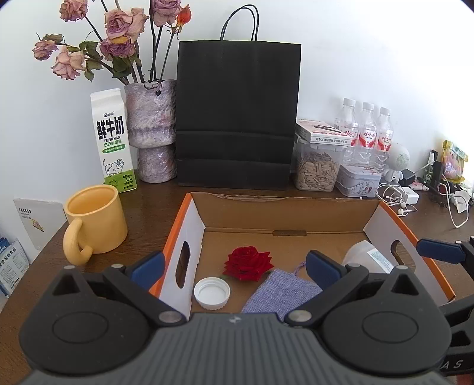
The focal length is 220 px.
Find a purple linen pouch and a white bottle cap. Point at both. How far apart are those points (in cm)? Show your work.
Purple linen pouch: pixel (279, 291), depth ~ 24.2 cm
White bottle cap: pixel (211, 293), depth ~ 23.7 cm
Gap across the image ~ 7.9 cm
Depth gap = 24.2 - 23.7 = 0.5 cm
Distance = sqrt(gap across the image**2 + depth gap**2) = sqrt(7.9**2 + 0.5**2) = 7.9 cm
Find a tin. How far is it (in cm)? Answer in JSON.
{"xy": [359, 179], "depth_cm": 46.1}
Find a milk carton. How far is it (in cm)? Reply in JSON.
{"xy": [113, 142], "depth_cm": 40.3}
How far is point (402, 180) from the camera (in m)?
0.548
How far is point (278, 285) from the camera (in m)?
0.250
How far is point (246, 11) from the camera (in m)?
0.390
